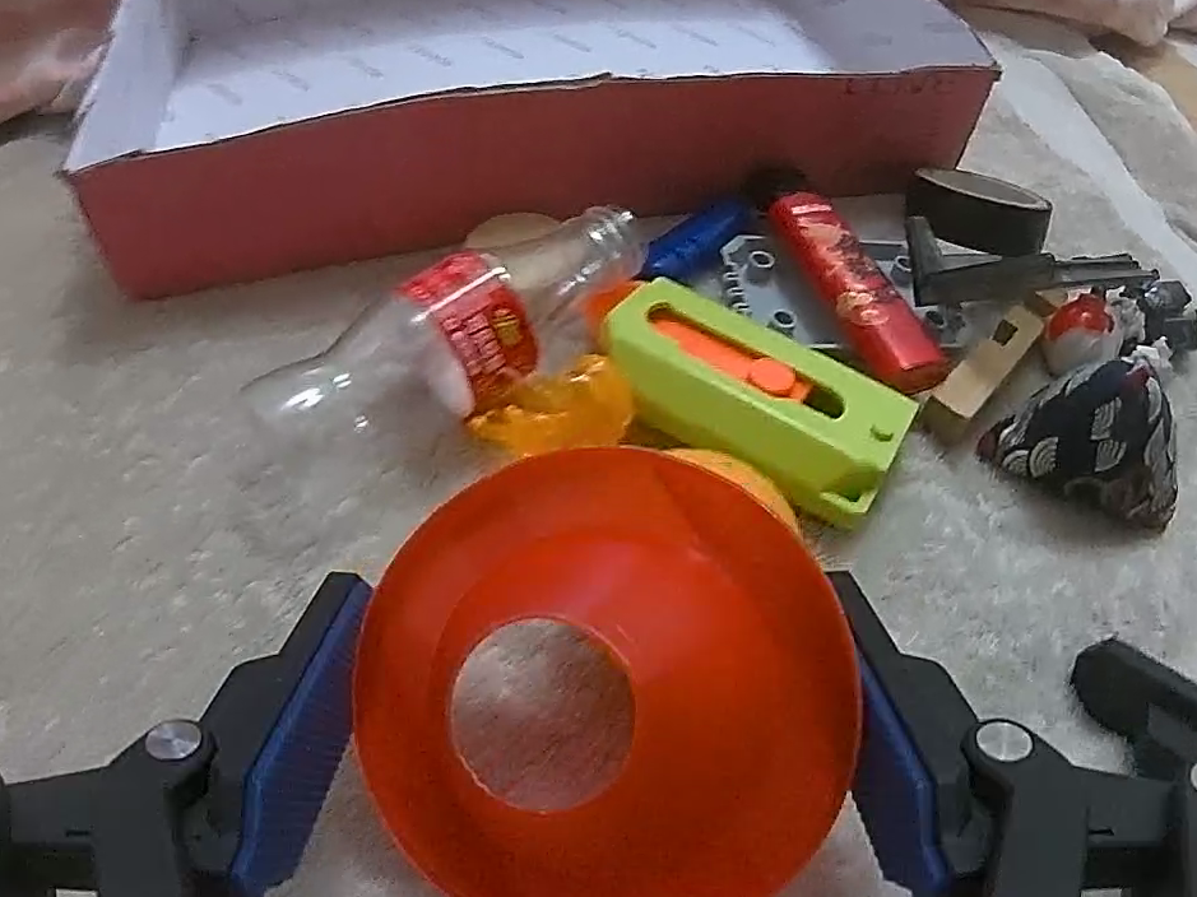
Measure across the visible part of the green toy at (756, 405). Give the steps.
True size ≈ 6.7 cm
Edges: (603, 327), (887, 472)
Apparent size = √((887 − 603)² + (472 − 327)²) = 319 px
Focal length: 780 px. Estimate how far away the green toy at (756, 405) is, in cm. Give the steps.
Distance from the camera = focal length × true size ÷ apparent size = 780 × 6.7 ÷ 319 = 16.4 cm
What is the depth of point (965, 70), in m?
0.212
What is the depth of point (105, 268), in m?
0.207
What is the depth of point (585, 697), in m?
0.131
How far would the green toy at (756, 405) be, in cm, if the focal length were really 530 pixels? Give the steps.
Distance from the camera = focal length × true size ÷ apparent size = 530 × 6.7 ÷ 319 = 11.1 cm
